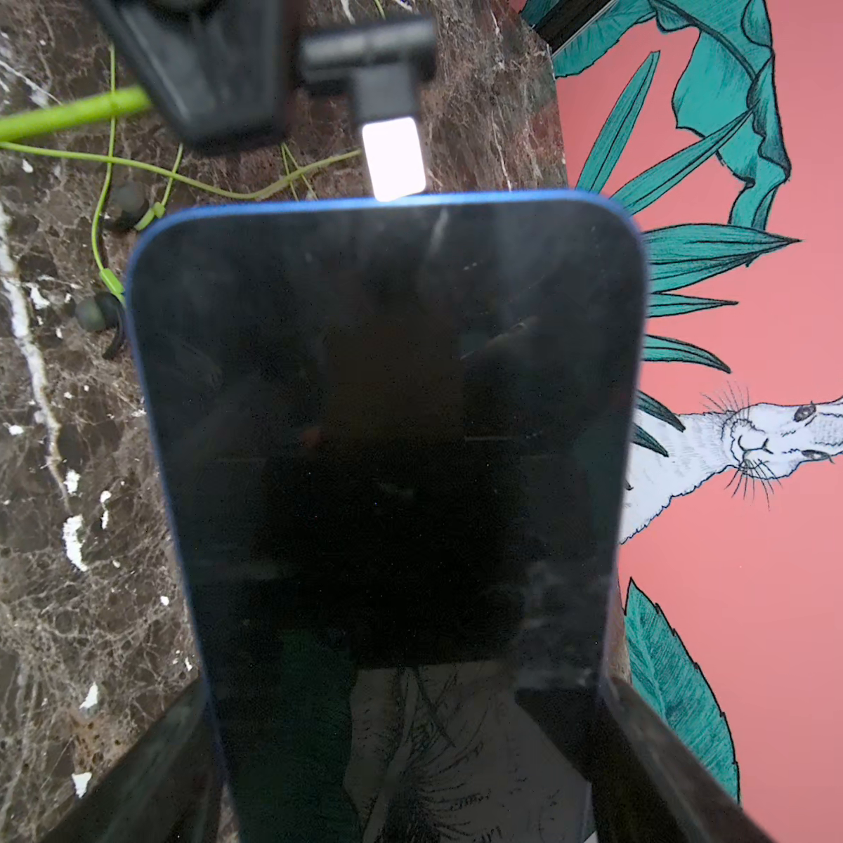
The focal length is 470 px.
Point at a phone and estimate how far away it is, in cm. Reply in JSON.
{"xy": [386, 361], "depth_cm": 6.8}
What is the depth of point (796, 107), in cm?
42.7
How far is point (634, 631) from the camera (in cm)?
49.7
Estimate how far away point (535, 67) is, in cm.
55.7
